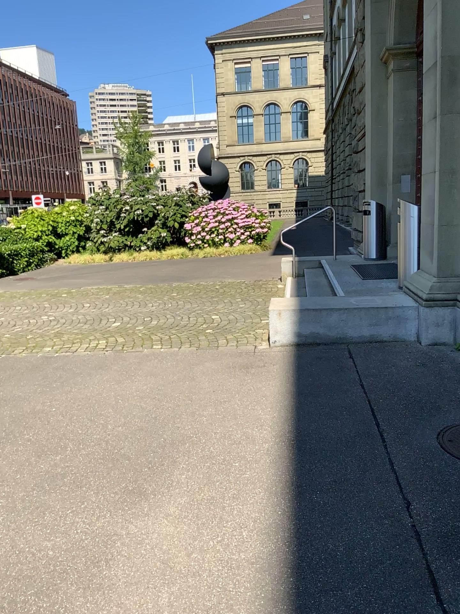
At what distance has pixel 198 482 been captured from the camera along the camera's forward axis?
289 centimetres

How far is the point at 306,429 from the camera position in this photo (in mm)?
3420

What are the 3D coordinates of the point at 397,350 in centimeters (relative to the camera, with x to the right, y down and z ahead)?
(163, 48, 493)

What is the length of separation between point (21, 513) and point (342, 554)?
163 cm

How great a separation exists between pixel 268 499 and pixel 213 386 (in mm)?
1737

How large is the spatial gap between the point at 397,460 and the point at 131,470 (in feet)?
5.11

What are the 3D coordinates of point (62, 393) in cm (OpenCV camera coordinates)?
(-141, 79, 432)

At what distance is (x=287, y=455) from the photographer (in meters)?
3.12

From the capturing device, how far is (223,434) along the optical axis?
3465mm

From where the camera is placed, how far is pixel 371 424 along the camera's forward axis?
3.41 metres

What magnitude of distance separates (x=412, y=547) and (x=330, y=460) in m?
0.81

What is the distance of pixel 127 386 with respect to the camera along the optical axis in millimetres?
4441

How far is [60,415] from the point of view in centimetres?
389

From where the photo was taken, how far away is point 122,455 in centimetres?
322

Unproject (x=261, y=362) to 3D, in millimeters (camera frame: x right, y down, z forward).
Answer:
(311, 598, 4945)

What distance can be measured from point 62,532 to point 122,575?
48 centimetres

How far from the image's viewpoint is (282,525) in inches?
96.9
